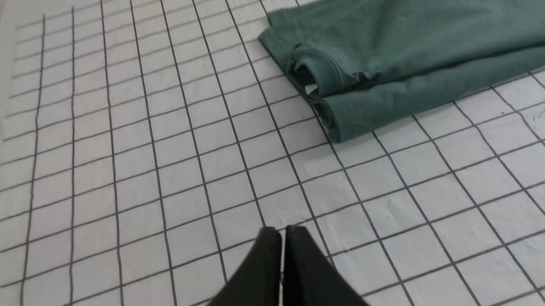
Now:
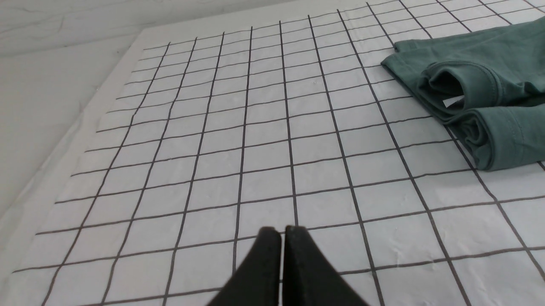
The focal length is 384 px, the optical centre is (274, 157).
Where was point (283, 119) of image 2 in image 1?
[183, 107]
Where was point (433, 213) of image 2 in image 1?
[303, 184]
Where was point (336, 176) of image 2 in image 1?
[234, 161]
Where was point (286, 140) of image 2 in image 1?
[189, 130]
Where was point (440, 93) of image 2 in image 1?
[304, 76]
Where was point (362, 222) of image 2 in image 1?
[257, 199]
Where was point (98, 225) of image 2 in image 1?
[43, 237]
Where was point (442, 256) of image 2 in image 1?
[310, 216]
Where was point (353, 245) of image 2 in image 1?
[252, 218]
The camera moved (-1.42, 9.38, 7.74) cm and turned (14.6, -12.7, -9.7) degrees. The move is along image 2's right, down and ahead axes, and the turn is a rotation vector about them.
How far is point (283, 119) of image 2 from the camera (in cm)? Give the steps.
Match in image 1: (183, 107)
Lens distortion: small
Without the rotation = (183, 107) rotated by (-14.6, 12.7, 9.7) degrees = (271, 198)
Disparity in y = 198 - 119 = 79 px
Pixels from centre = 198 - 157 = 41 px
Depth = (focal length · move down - pixels from centre · move ahead) / disparity = (384 · 9.38 - 41 · 7.74) / 79 = (3601.92 - 317.34) / 79 = 3284.58 / 79 = 41.6 cm
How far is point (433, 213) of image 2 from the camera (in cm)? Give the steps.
Match in image 1: (303, 184)
Lens distortion: small
Without the rotation = (303, 184) rotated by (-14.6, 12.7, 9.7) degrees = (381, 303)
Disparity in y = 303 - 213 = 90 px
Pixels from centre = 303 - 157 = 146 px
Depth = (focal length · move down - pixels from centre · move ahead) / disparity = (384 · 9.38 - 146 · 7.74) / 90 = (3601.92 - 1130.04) / 90 = 2471.88 / 90 = 27.5 cm
